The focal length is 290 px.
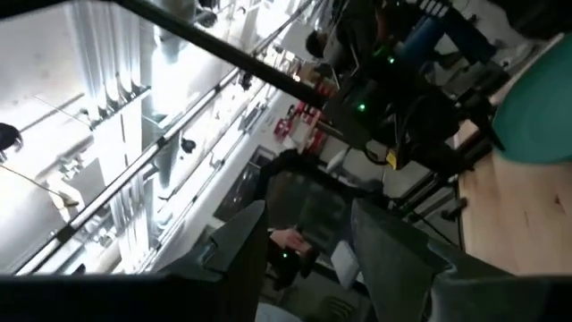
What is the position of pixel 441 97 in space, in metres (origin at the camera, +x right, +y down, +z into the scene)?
(0.199, -0.079, 0.368)

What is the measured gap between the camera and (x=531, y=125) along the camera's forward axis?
47.9 cm

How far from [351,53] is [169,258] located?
524.8 centimetres

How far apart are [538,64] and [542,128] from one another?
0.122 metres

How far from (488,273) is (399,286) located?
2.2 cm

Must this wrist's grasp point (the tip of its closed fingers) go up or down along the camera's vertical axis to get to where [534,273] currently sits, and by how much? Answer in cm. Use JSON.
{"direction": "down", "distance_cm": 14.5}

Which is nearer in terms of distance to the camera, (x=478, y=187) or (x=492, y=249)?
(x=492, y=249)

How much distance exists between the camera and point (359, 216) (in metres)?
0.099

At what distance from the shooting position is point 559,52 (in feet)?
1.560

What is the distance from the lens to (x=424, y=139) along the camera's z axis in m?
0.397

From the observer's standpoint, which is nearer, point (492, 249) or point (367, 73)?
point (367, 73)

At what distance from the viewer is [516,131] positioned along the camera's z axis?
1.619ft

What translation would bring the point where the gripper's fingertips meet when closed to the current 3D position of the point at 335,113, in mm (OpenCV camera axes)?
(57, -81, 278)

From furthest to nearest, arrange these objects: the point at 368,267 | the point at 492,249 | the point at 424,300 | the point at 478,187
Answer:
the point at 478,187 > the point at 492,249 > the point at 368,267 > the point at 424,300

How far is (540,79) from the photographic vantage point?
1.617 ft

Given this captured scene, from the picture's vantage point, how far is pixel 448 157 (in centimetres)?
70.7

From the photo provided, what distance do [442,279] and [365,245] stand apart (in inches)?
1.46

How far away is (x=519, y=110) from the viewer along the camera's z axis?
50.6 cm

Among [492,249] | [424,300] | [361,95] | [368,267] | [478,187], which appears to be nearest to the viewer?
[424,300]

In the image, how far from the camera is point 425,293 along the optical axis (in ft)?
0.205

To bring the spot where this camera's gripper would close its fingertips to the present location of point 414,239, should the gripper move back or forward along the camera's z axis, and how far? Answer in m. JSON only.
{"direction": "back", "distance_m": 0.037}

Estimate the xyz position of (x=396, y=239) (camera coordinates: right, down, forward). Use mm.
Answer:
(29, 20, 74)

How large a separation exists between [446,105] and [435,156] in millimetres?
391

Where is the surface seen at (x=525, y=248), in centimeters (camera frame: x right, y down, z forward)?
(37.6, 13.7, 45.1)

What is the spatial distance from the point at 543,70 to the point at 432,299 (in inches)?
24.39

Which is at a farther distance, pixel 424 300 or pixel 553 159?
pixel 553 159

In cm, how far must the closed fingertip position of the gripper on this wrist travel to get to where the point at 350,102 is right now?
28.8
